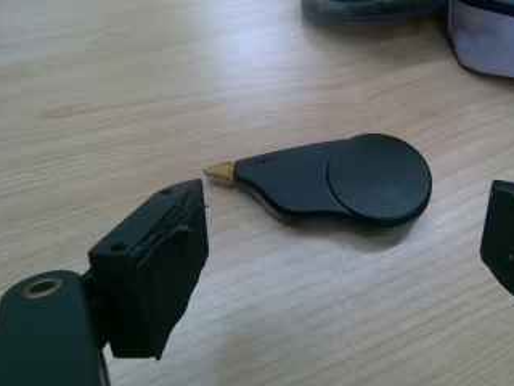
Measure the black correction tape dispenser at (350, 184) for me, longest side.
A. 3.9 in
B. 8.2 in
A
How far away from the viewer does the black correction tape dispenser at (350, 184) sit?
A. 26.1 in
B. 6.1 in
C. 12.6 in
B
